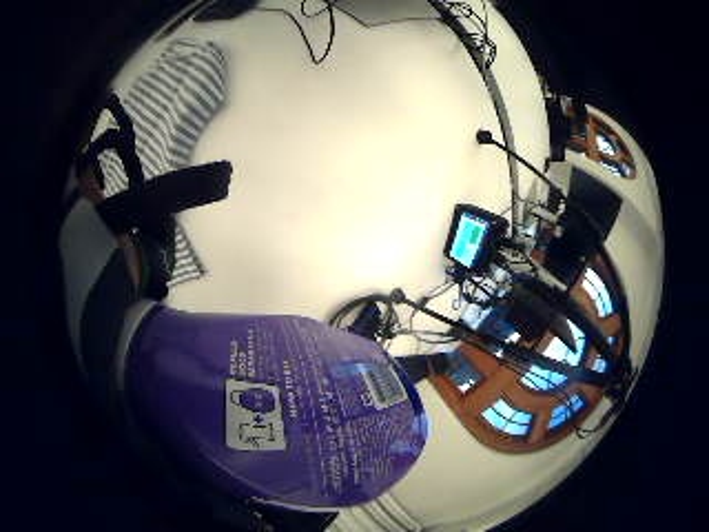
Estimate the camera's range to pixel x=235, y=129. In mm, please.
Around 131 millimetres.
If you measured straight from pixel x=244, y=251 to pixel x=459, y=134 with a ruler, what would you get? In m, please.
The distance is about 0.425 metres.
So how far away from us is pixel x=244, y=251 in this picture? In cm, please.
Close to 20.3 centimetres.
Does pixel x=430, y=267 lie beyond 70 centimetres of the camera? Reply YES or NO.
NO
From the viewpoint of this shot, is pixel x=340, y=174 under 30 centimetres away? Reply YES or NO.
YES
